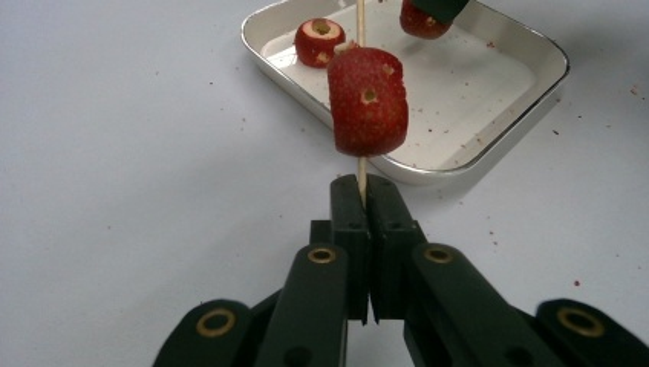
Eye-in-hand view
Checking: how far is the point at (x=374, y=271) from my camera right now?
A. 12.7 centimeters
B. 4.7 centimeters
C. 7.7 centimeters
C. 7.7 centimeters
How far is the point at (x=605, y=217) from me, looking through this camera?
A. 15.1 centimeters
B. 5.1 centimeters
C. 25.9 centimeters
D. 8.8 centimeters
A. 15.1 centimeters
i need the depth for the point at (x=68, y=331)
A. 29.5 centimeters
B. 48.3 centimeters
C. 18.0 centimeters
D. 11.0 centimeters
D. 11.0 centimeters
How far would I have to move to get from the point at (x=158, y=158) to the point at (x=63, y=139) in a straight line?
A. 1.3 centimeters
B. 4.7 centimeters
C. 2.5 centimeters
B. 4.7 centimeters
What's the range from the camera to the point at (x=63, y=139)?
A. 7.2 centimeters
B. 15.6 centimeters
B. 15.6 centimeters
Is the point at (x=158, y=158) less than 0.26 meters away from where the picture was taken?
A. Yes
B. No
A. Yes
